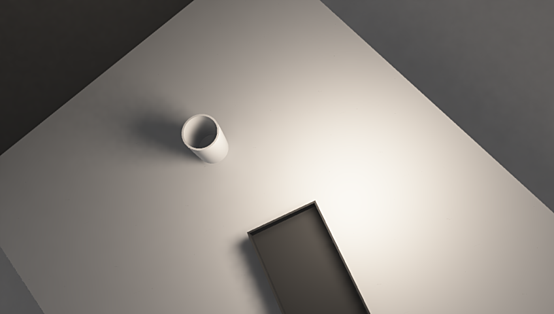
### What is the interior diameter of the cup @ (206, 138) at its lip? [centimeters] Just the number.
8

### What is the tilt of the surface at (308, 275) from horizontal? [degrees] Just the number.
0

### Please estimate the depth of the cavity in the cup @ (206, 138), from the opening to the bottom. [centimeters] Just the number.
12

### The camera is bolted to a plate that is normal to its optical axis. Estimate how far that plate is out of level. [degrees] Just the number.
17

